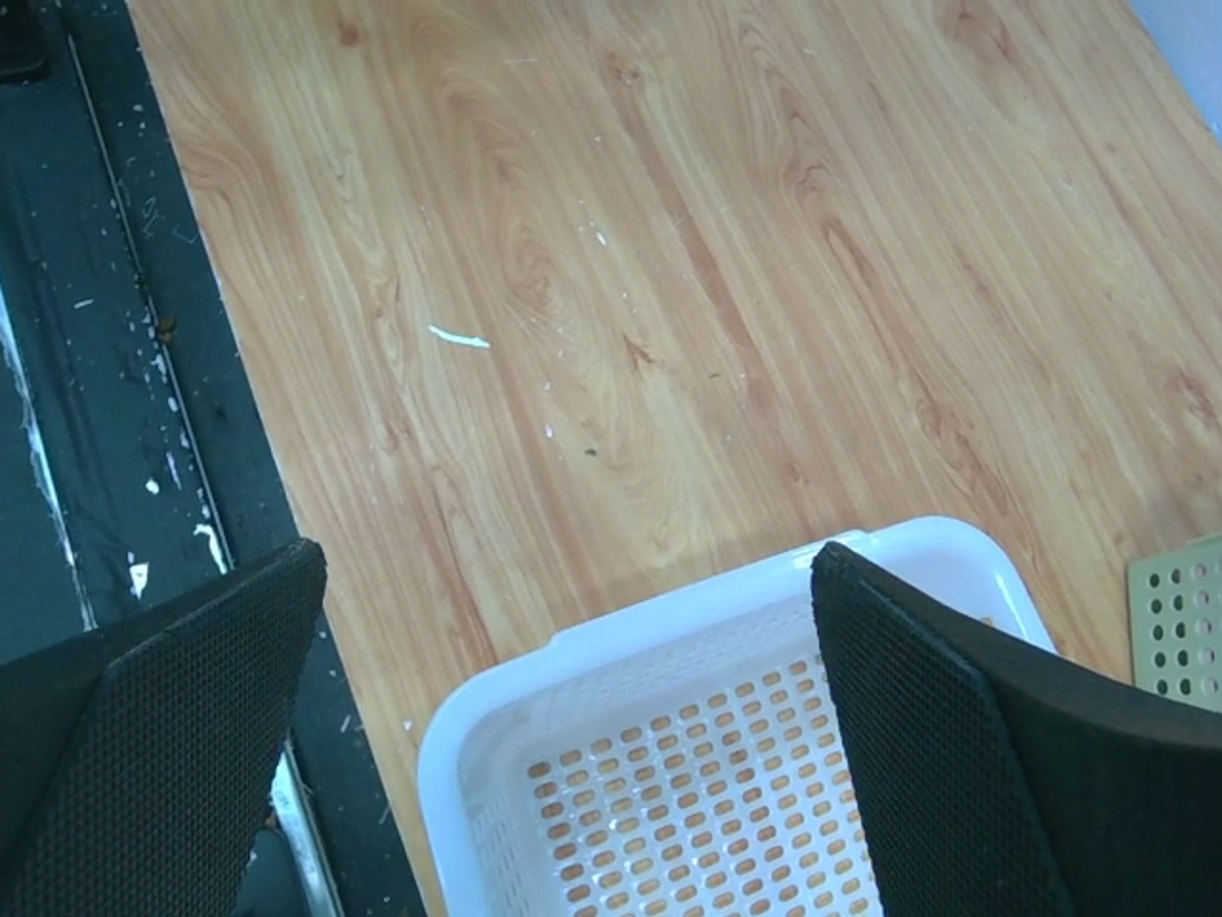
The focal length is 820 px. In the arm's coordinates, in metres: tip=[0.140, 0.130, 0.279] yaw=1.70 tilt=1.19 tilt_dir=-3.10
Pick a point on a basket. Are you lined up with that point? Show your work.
Basket: pixel (1186, 583)
Where the gripper would land if it went straight down: (470, 664)
Error right in the picture ~ 0.378 m
Error up in the picture ~ 0.044 m
Picture right, in the arm's axes = (cos(yaw), sin(yaw)) = (cos(1.70), sin(1.70)) = (-0.129, 0.992)
Picture up, in the arm's axes = (-sin(yaw), cos(yaw)) = (-0.992, -0.129)
Move = error right * picture right + error up * picture up = 0.378 * (-0.129, 0.992) + 0.044 * (-0.992, -0.129) = (-0.092, 0.369) m
Goal = tip + move = (0.140, 0.130) + (-0.092, 0.369) = (0.048, 0.499) m
Length of the move = sqrt((-0.092)**2 + 0.369**2) = 0.380 m
Lined up (within 0.02 m)? 0.380 >= 0.02, so no
